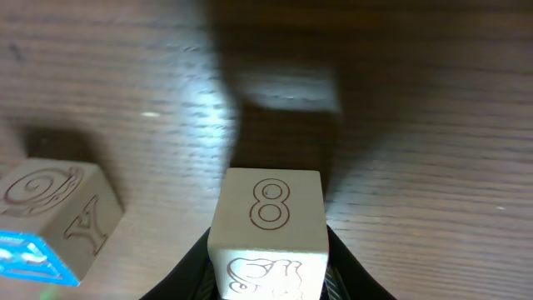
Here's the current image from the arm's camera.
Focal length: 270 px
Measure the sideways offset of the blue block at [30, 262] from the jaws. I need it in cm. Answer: left 7.2 centimetres
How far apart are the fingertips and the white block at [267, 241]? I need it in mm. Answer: 29 millimetres
